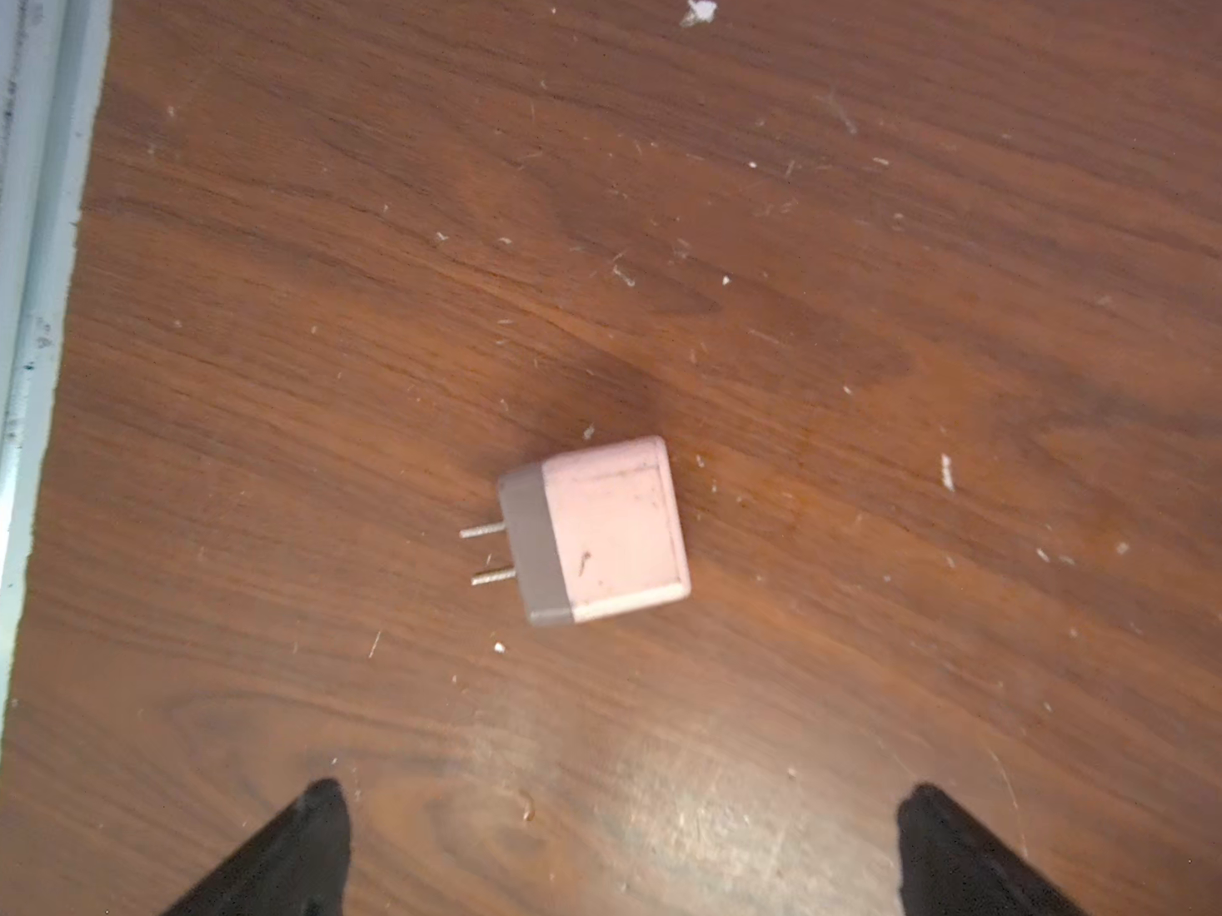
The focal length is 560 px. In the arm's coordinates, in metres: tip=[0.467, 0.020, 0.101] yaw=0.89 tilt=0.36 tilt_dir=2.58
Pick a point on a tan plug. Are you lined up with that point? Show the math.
Tan plug: at (601, 533)
Where the gripper would land: (628, 605)
Error right in the picture ≈ -0.006 m
Error up in the picture ≈ 0.028 m
Picture right, in the arm's axes = (cos(yaw), sin(yaw)) = (cos(0.89), sin(0.89)) = (0.629, 0.777)
Picture up, in the arm's axes = (-sin(yaw), cos(yaw)) = (-0.777, 0.629)
Move = error right · picture right + error up · picture up = -0.006 · (0.629, 0.777) + 0.028 · (-0.777, 0.629) = (-0.026, 0.013) m
Goal = tip + move = (0.467, 0.020) + (-0.026, 0.013) = (0.441, 0.033) m
Length of the move = √((-0.026)² + 0.013²) = 0.029 m
Lined up (within 0.02 m)? 0.029 ≥ 0.02, so no
